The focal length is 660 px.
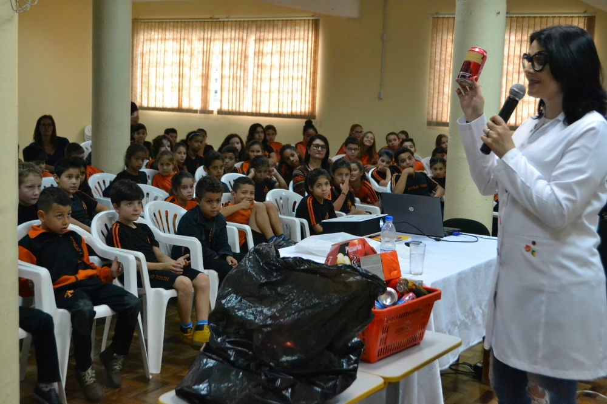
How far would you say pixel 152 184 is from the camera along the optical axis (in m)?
6.09

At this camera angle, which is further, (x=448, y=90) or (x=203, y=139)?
(x=448, y=90)

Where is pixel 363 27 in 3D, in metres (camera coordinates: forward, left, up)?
(10.43, -0.95, 2.77)

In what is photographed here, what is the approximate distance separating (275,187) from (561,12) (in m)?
5.54

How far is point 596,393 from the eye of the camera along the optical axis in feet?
11.0

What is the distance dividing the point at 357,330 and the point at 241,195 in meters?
3.21

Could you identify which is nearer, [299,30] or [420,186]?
[420,186]

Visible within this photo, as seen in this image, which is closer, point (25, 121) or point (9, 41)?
point (9, 41)

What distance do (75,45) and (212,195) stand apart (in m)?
8.49

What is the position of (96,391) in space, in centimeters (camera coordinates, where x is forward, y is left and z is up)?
(307, 97, -89)

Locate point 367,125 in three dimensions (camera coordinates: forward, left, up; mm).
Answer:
(10547, -1029, 1224)

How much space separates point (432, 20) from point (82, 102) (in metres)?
6.18

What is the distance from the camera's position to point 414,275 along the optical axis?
9.14 feet

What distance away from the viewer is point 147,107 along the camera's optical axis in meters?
12.1

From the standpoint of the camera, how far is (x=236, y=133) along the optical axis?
1148 centimetres

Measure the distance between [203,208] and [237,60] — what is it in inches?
300

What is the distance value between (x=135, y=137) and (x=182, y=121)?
12.9 feet

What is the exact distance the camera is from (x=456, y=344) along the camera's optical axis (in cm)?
211

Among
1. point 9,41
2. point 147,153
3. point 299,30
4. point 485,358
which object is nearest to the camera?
point 9,41

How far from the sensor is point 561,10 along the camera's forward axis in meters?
9.28

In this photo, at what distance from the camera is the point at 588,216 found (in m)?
1.74

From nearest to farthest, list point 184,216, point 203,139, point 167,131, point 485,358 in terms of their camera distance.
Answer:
point 485,358 → point 184,216 → point 203,139 → point 167,131

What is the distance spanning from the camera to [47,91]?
35.9 ft
